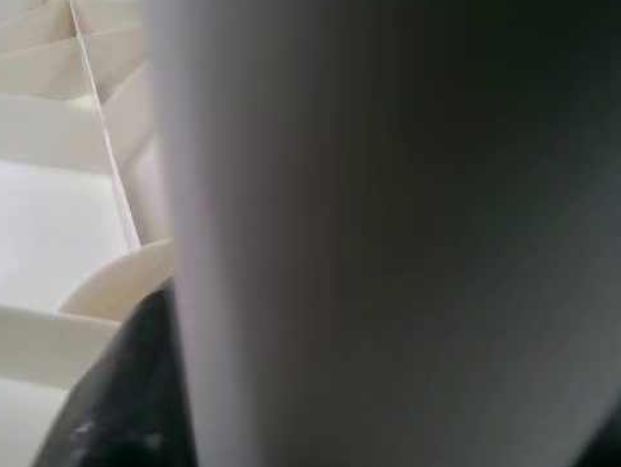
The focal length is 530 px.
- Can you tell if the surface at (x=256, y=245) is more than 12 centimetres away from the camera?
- no
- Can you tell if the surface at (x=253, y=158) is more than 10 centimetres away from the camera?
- no
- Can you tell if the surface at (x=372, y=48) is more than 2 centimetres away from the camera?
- yes
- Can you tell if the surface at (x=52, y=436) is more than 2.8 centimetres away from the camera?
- yes
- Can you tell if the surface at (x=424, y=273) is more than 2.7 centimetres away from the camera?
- yes
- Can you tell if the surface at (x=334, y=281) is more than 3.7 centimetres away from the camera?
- yes
